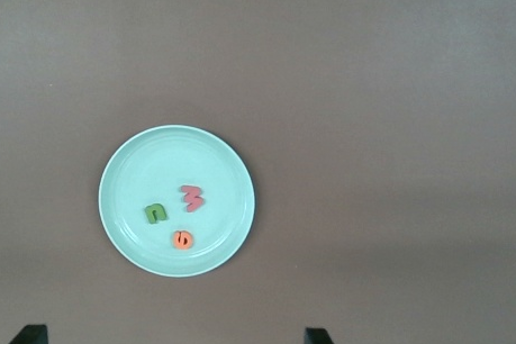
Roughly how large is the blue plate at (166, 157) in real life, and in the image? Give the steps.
Actual size ≈ 19.8 cm
Opposite edges: (99, 200), (254, 200)
Apparent size = 254 − 99 = 155 px
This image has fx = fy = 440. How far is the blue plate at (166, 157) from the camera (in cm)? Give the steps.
Depth = focal length × actual size / apparent size = 440 × 19.8 / 155 = 56.2 cm
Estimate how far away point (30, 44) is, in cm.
54.7
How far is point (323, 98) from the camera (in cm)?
54.1
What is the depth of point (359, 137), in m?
0.547
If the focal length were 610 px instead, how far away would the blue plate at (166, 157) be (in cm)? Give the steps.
Depth = focal length × actual size / apparent size = 610 × 19.8 / 155 = 77.9 cm
